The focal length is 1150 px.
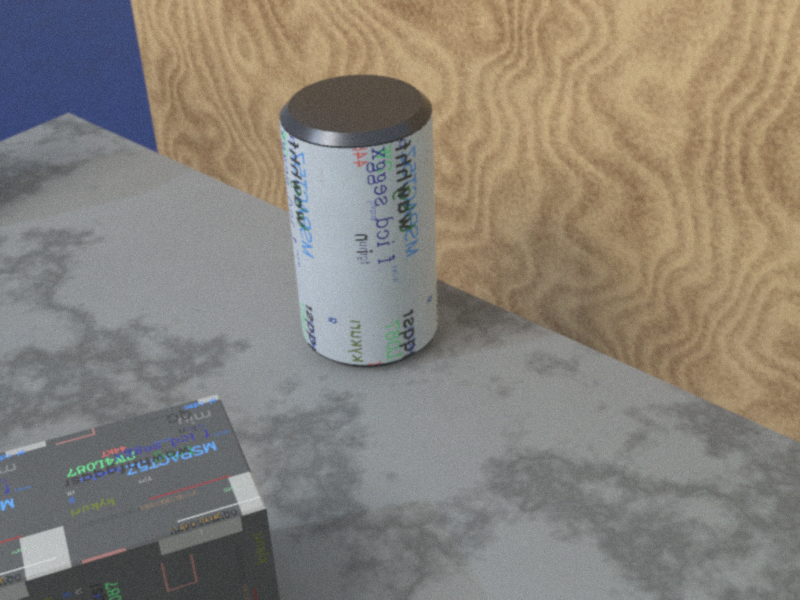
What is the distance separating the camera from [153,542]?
35.7 cm

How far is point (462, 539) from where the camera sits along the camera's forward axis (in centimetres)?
45.0

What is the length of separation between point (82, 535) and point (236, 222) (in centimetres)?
31.8

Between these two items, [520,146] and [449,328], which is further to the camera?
[520,146]

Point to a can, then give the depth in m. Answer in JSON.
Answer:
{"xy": [362, 217], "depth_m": 0.490}

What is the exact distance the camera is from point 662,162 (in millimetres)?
561

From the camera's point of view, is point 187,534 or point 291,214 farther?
point 291,214

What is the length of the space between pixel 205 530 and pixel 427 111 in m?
0.21

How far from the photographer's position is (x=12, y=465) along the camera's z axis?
387 millimetres

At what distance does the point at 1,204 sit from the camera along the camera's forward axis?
26.89 inches

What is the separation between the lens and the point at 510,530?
1.487 ft

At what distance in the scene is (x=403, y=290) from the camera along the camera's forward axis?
51.8cm

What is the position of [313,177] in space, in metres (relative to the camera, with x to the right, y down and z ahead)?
(-0.036, -0.051, 0.485)

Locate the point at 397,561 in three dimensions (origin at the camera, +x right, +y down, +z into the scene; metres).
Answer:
(-0.001, 0.100, 0.442)

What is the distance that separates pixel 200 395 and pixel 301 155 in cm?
12.5

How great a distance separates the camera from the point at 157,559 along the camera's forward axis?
0.36 metres

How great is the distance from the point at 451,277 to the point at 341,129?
0.25 meters

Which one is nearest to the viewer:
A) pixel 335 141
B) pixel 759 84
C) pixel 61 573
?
pixel 61 573
